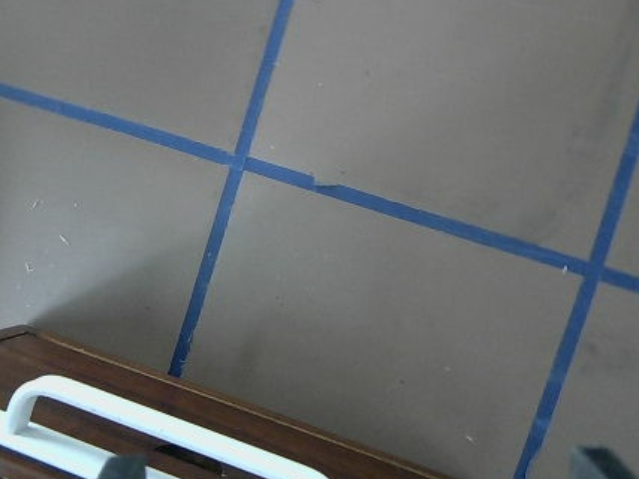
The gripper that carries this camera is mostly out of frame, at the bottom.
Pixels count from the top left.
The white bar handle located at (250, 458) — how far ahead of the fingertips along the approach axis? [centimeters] The white bar handle located at (250, 458): 15.2 cm.
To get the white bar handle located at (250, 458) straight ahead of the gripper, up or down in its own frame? It's down.
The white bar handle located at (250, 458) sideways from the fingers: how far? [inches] Just about 1.5 in left.
